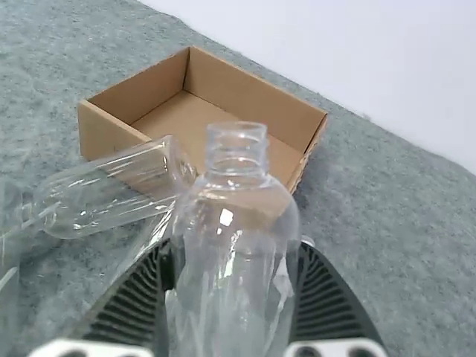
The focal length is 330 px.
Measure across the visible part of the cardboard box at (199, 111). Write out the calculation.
Physical span ≈ 21.6 cm
Endpoints: (94, 95), (320, 131)
Span in the image = √((320 − 94)² + (131 − 95)²) = 229 px
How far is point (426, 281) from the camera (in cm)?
29.4
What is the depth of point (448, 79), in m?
0.407
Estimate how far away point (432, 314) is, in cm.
27.5
